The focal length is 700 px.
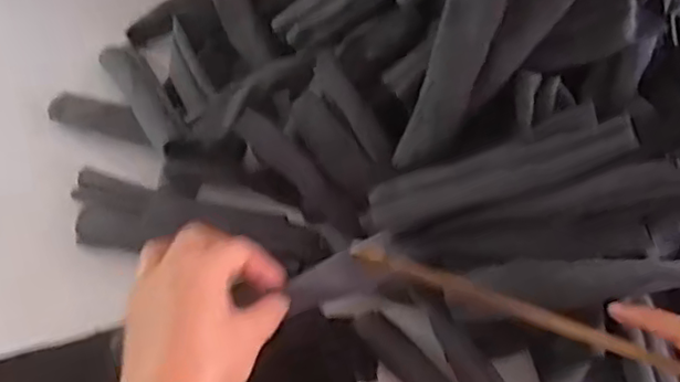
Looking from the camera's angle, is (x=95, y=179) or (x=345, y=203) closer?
(x=345, y=203)

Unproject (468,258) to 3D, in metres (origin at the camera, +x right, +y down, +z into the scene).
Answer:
(0.096, 0.051, 0.510)

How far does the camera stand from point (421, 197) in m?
0.499

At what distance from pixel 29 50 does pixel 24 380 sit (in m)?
0.423

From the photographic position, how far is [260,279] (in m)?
0.435

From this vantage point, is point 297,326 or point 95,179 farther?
point 95,179

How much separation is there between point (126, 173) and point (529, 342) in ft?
1.209

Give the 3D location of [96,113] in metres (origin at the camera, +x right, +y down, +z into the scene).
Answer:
(-0.220, -0.070, 0.649)

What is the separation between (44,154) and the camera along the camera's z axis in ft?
2.089

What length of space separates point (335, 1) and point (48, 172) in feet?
0.960

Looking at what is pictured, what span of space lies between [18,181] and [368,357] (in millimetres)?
342

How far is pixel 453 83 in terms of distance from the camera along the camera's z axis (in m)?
0.492

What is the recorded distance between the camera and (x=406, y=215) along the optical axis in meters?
0.502

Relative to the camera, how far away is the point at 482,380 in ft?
1.602

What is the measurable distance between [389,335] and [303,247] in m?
0.098

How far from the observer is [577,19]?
487 mm

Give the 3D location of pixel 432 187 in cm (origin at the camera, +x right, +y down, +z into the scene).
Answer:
(6.8, -0.2, 49.7)

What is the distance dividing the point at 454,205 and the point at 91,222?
0.986ft

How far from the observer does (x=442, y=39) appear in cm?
48.4

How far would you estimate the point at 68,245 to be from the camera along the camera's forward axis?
59.3cm
